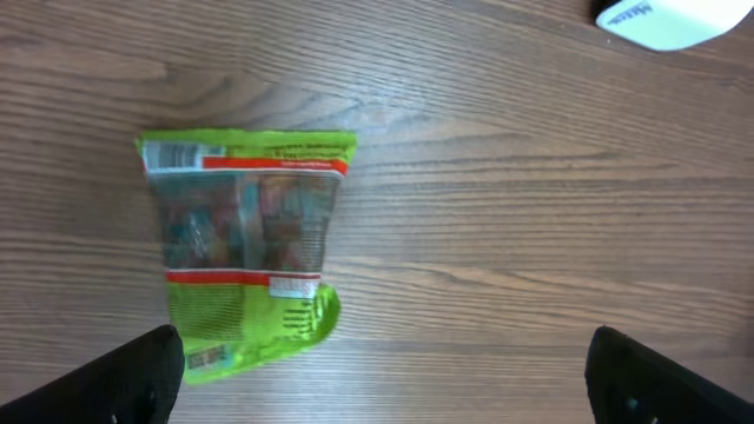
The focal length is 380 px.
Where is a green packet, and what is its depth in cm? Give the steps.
Pixel: (244, 184)
Edge pixels: (244, 131), (288, 354)
Size in the image = √((288 - 244)² + (354 - 131)²) = 227 px
Real size ≈ 15.3 cm
Depth = focal length · real size / size in the image = 380 · 15.3 / 227 = 25.6 cm
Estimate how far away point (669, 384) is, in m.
0.067
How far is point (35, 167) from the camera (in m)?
0.245
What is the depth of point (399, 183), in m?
0.305
